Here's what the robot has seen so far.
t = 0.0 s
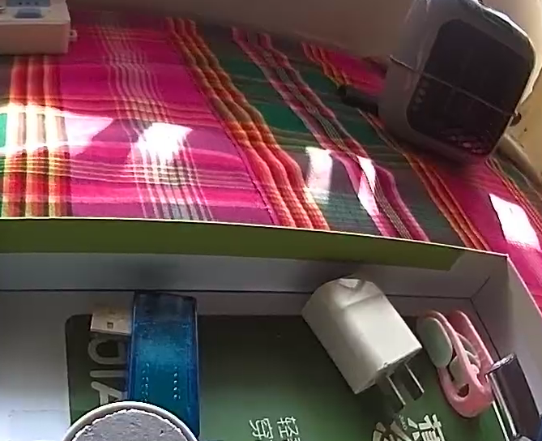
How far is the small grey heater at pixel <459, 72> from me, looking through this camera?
0.360 m
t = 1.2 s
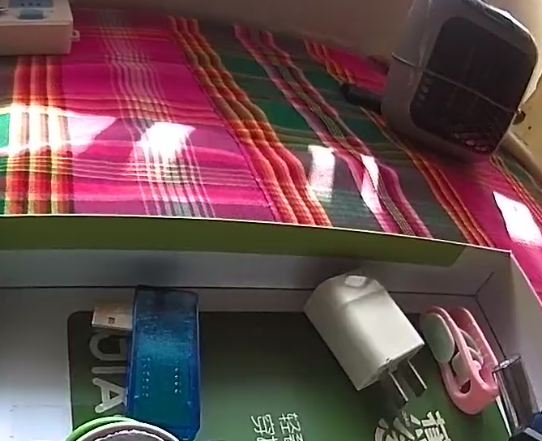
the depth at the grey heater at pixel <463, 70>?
0.358 m
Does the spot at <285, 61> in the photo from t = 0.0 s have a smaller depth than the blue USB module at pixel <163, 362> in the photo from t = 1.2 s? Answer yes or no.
No
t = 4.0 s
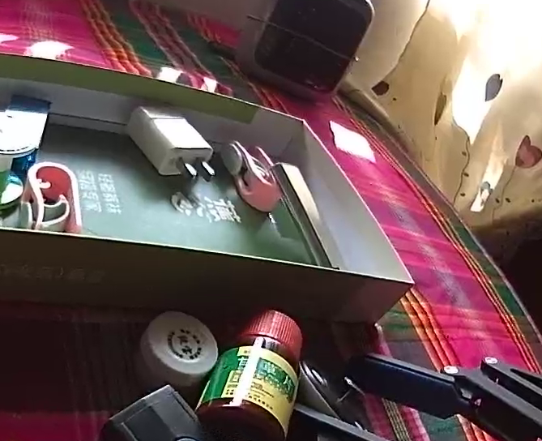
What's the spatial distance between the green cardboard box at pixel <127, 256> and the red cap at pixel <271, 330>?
0.057 m
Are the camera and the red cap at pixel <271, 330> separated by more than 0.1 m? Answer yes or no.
Yes
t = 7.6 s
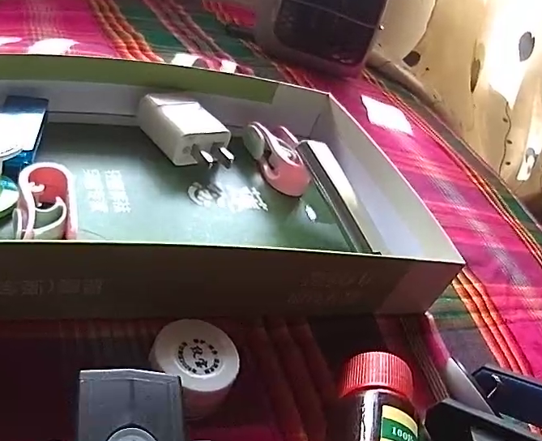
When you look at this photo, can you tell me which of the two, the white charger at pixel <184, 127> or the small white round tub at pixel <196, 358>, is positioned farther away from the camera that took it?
The white charger
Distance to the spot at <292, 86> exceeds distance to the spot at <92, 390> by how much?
0.194 m
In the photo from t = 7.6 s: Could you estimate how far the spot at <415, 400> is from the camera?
0.193 m
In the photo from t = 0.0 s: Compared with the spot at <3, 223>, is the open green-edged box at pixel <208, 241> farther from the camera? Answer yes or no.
Yes
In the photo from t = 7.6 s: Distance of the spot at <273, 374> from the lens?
0.172 m
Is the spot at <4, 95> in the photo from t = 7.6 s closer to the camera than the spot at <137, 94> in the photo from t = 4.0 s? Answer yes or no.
Yes
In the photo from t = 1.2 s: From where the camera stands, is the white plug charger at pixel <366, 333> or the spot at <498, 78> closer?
The white plug charger at pixel <366, 333>
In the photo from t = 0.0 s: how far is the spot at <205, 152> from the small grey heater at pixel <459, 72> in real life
0.222 m
